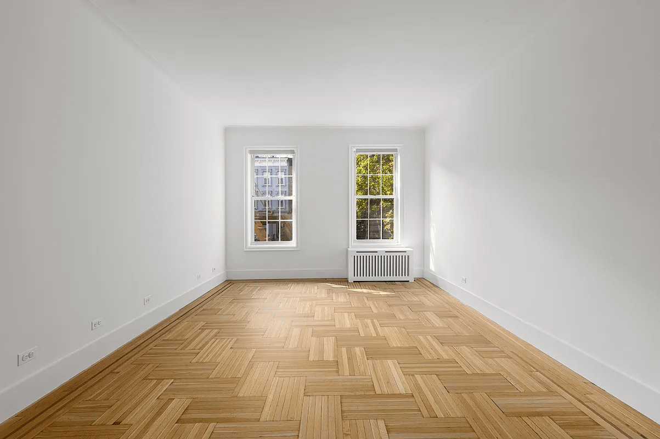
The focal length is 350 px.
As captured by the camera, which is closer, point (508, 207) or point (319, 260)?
point (508, 207)

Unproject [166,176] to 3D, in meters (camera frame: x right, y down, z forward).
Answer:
(-1.96, -0.51, 4.24)

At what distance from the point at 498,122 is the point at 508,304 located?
6.50ft

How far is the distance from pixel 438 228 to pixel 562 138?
10.7ft

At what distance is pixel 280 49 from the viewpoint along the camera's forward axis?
11.8 feet

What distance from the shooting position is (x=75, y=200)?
8.71ft

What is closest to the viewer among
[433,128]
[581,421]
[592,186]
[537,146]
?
[581,421]

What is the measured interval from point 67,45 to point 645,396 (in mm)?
4490

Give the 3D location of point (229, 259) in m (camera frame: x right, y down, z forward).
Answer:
(-1.92, 0.75, 6.73)

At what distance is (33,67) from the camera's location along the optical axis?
228 cm

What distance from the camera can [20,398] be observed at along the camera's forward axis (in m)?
2.14

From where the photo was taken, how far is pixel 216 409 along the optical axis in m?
2.17

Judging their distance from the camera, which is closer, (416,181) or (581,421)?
(581,421)

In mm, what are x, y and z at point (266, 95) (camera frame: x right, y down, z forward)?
(-875, -1724, 4918)

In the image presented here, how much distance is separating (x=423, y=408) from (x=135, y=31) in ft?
12.7

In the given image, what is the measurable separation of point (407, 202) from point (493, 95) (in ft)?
9.81

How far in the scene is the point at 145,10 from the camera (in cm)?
292

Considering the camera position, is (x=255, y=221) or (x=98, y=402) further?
(x=255, y=221)

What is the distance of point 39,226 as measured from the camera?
2322 millimetres

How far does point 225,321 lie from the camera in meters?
4.07

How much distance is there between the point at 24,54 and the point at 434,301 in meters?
4.87

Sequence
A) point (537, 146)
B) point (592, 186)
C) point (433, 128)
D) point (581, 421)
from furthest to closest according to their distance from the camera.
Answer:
point (433, 128)
point (537, 146)
point (592, 186)
point (581, 421)

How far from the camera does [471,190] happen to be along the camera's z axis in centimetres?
466
